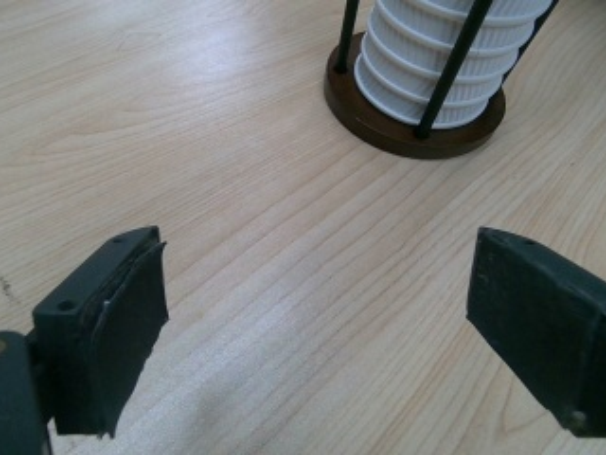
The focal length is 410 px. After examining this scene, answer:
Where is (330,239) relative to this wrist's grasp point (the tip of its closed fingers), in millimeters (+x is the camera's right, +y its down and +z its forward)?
(11, -2, 81)

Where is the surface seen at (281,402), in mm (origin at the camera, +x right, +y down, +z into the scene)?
(-8, 65, 153)

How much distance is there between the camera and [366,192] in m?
0.213

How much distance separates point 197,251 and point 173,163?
2.11 inches

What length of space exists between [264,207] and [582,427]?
0.150 m

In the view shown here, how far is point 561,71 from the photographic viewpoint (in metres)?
0.293

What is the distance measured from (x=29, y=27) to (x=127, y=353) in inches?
10.80

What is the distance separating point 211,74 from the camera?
0.248 meters

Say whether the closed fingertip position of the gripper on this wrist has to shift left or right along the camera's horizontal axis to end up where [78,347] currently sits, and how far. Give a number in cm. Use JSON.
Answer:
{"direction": "left", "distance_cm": 3.7}

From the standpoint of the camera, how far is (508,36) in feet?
0.615

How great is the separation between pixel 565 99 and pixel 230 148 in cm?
22.0

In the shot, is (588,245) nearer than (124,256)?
No

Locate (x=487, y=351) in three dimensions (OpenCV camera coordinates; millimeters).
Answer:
(76, 51, 175)

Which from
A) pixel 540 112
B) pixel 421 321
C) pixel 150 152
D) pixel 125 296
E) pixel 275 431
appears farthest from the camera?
pixel 540 112

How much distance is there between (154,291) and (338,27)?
0.854 feet

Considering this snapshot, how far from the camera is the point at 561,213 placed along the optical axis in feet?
0.728

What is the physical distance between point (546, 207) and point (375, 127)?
9.8 cm

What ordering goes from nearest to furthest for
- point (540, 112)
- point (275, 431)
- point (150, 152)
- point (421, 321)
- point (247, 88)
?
point (275, 431) → point (421, 321) → point (150, 152) → point (247, 88) → point (540, 112)

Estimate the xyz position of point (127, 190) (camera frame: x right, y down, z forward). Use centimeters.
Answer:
(-8.6, -1.8, 19.4)

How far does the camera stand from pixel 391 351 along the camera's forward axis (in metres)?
0.169

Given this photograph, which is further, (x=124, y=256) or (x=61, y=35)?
(x=61, y=35)

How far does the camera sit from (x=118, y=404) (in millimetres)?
72

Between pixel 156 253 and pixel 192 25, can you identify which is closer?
pixel 156 253

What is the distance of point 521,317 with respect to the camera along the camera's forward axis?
8.4 centimetres

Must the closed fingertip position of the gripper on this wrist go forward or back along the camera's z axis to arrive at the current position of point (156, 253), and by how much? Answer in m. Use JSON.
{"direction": "back", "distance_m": 0.023}

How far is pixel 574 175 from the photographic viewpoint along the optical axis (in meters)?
0.239

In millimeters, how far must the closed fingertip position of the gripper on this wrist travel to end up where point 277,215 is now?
86
